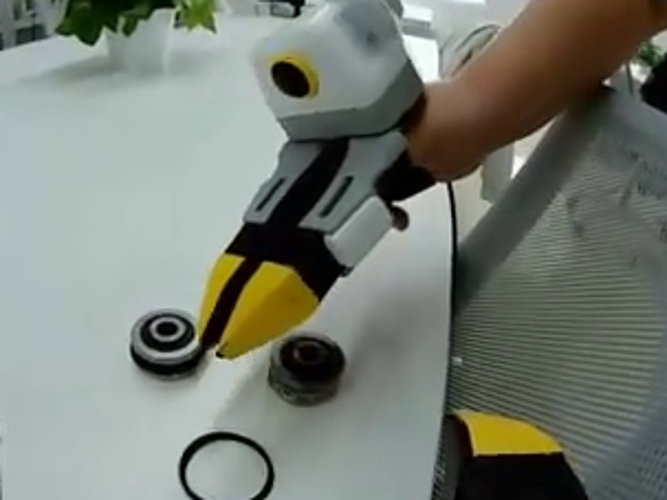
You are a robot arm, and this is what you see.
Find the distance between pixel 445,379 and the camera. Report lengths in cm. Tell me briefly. 28 centimeters.
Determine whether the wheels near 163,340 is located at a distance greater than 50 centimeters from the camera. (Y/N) N.
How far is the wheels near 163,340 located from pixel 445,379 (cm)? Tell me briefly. It's about 17 centimeters.
